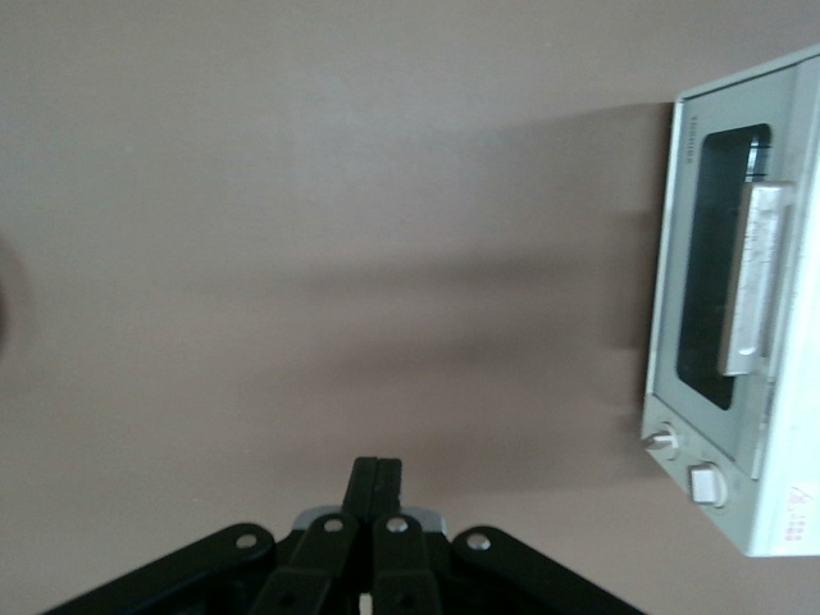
Looking through the camera, the bar handle is about 333 millimetres away.
To grasp the bar handle, the gripper must open about 27 millimetres.
Taking its longest dimension, the bar handle measures about 135 millimetres.
